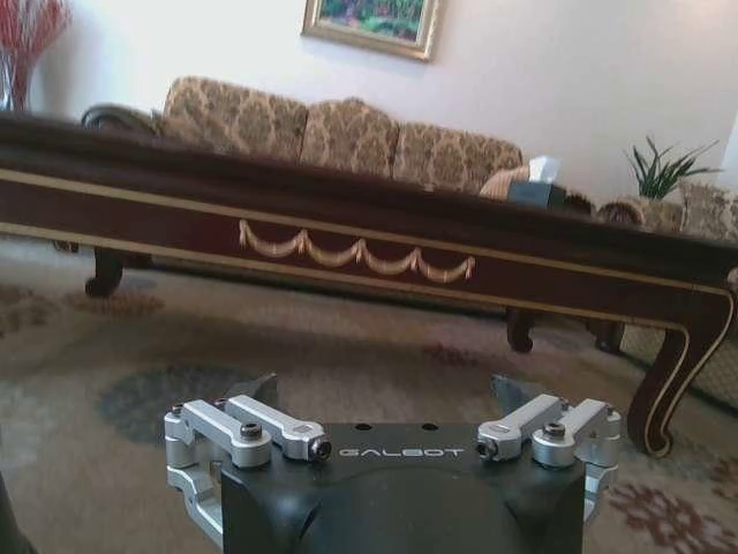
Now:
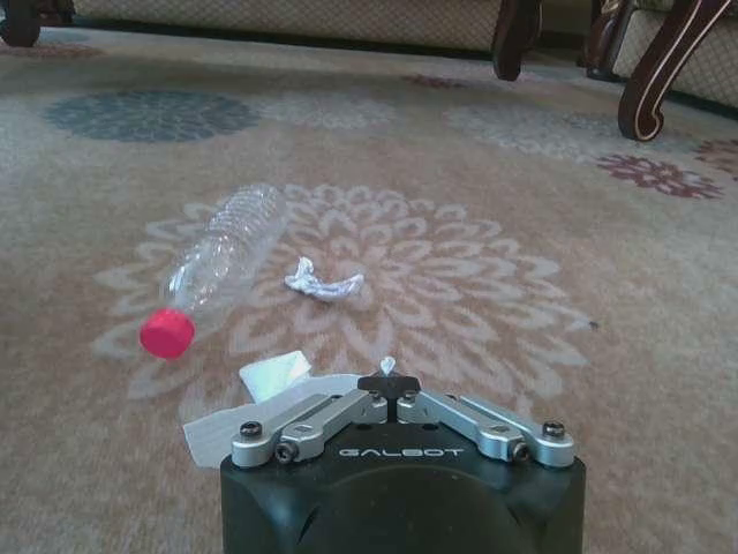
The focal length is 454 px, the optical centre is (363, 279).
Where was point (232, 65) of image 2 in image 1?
[271, 326]
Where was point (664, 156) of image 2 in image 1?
[680, 486]
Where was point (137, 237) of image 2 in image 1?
out of view
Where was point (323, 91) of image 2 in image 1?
[348, 370]
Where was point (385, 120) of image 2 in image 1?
[402, 420]
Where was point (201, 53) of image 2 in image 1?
[246, 308]
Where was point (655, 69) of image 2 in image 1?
[656, 395]
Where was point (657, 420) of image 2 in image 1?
out of view
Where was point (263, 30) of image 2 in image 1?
[304, 284]
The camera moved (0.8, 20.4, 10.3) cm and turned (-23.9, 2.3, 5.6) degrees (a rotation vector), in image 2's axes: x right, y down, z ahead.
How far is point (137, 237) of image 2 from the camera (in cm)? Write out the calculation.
In image 1: out of view, so can't triangulate
Estimated depth ≈ 46.2 cm
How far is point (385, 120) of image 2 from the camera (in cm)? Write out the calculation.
In image 1: (402, 420)
Lens distortion: small
Without the rotation = (402, 420) rotated by (23.9, -2.3, -5.6) degrees = (386, 223)
Parallax in y = 223 - 120 = 103 px
Pixels from centre = 223 - 279 = -56 px
Depth = (focal length × move down - pixels from centre × move ahead) / parallax = (454 × 20.4 - (-56) × 10.3) / 103 = (9261.6 - (-576.8)) / 103 = 9838.4 / 103 = 95.5 cm
